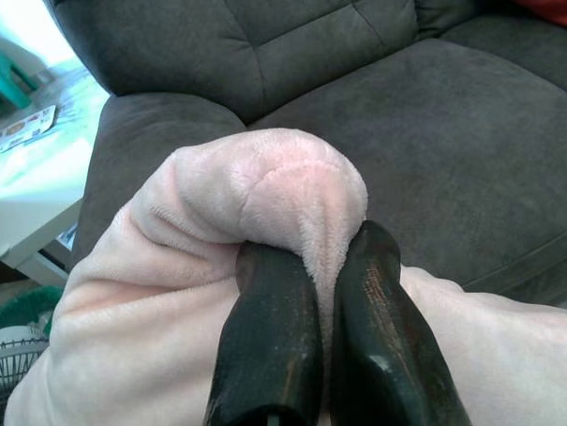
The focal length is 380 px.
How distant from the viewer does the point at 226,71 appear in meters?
0.74

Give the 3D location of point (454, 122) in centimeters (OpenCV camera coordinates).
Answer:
(26.0, -13.8, 57.5)

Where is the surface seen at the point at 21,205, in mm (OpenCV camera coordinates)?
(-709, -22, 1024)

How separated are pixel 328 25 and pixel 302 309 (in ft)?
2.65

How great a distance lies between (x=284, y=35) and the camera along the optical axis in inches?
29.42

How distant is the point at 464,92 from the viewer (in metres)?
0.62

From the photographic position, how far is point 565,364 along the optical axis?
0.456ft

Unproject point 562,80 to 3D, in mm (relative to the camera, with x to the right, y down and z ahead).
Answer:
(446, -212, 602)

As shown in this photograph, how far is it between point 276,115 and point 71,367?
713 millimetres

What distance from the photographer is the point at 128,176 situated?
1.727ft

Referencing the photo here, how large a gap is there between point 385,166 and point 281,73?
1.097 ft

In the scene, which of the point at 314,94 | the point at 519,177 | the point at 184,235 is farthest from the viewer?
the point at 314,94

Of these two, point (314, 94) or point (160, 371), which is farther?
point (314, 94)

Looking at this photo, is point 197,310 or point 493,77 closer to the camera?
point 197,310

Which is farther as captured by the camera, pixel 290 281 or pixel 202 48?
pixel 202 48

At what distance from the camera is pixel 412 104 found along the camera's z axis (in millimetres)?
631

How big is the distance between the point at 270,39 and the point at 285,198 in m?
0.75

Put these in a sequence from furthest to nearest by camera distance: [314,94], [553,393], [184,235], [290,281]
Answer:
[314,94], [553,393], [184,235], [290,281]

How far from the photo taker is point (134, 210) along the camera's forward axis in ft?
0.38

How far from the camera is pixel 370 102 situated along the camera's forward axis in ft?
2.23

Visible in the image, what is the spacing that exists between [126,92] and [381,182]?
0.53 meters

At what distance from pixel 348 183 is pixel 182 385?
0.08 m

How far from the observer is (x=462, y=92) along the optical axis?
2.031 ft
